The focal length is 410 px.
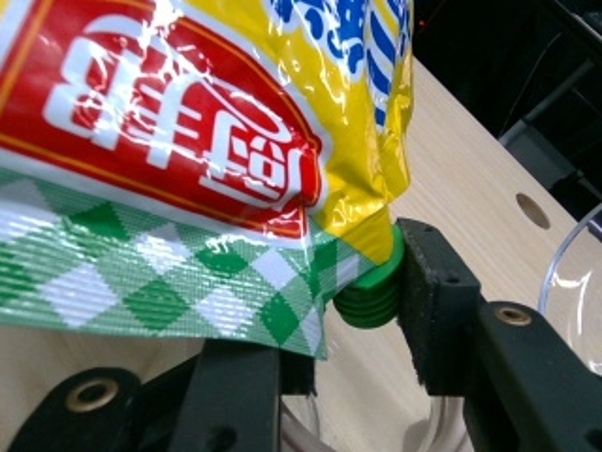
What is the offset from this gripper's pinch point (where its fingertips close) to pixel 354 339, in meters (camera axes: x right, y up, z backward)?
(0.014, -0.054, -0.103)

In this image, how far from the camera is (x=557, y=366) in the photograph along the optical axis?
2.31 inches

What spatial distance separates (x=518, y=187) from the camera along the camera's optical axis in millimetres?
454

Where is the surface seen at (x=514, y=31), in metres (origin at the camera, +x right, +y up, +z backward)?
(0.869, 0.793, -1.611)

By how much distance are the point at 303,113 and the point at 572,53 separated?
1848 millimetres

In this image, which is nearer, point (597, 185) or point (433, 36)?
point (597, 185)

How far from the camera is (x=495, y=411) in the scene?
0.220 feet

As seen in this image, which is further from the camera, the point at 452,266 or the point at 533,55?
the point at 533,55

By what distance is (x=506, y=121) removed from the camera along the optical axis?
1.70 meters

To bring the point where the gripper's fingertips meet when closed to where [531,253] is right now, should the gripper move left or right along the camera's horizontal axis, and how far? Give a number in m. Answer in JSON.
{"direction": "right", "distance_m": 0.203}

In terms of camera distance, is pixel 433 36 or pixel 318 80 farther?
pixel 433 36

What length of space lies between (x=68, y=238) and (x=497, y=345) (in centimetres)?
6.3

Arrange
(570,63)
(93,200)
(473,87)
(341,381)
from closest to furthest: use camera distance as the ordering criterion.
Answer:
(93,200), (341,381), (570,63), (473,87)

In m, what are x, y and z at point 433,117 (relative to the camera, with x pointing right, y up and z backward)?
(0.149, 0.121, -0.452)

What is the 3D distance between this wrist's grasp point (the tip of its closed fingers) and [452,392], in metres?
0.04

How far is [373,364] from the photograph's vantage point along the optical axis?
0.21 metres

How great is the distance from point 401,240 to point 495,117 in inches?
75.78

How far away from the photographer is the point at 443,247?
0.291 ft

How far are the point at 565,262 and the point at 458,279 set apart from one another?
0.06 metres

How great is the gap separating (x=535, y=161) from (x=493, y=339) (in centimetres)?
169.9

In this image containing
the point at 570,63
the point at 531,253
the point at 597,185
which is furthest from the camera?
the point at 570,63

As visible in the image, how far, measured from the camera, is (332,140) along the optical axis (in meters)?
0.07

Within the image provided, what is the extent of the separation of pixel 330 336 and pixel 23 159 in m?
0.18

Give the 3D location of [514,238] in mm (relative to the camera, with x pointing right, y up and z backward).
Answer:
(202, -12, -376)

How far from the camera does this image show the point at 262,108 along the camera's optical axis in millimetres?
61

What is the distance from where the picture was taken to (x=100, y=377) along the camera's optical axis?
0.06m

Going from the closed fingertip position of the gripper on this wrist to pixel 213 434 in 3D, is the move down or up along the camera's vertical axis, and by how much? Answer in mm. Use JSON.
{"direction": "down", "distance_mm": 18}
